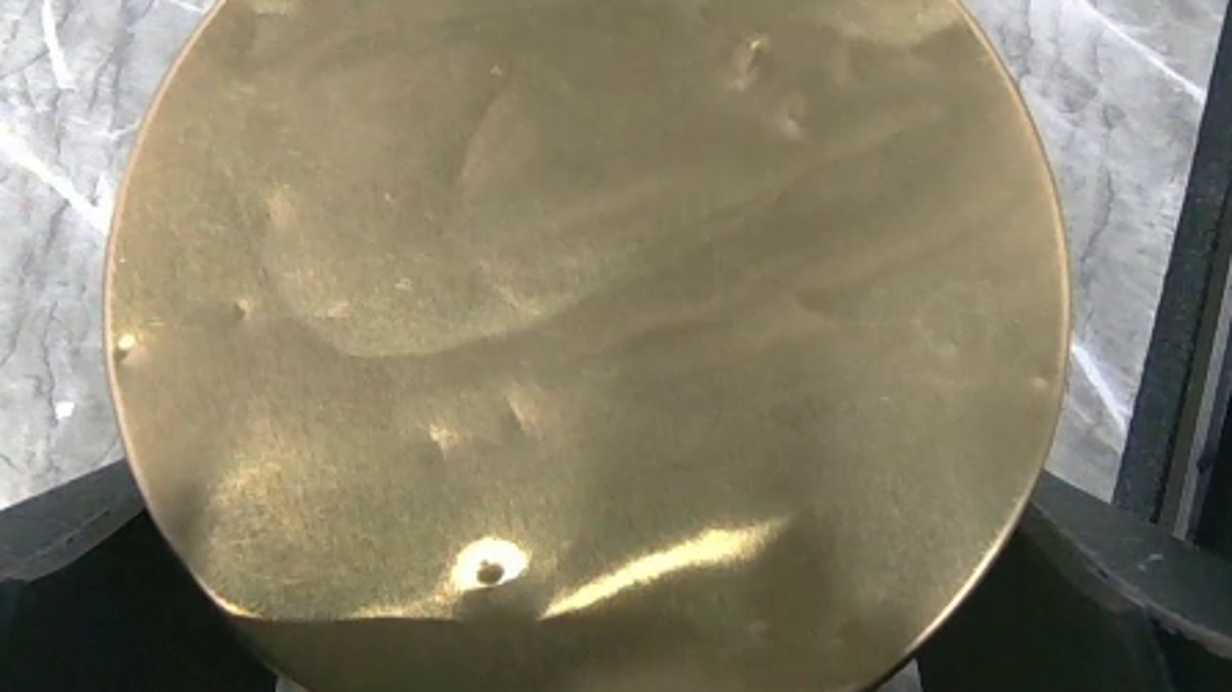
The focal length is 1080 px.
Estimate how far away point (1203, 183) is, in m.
0.17
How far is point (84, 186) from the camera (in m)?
0.16
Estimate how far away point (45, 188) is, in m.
0.16
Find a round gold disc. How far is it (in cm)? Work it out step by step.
Location: (585, 282)
Endpoints: (108, 307), (1068, 307)
Apparent span = 1068 - 108 = 960 px
Physical span ≈ 7.9 cm
Depth = focal length × physical span / apparent span = 1080 × 7.9 / 960 = 8.9 cm
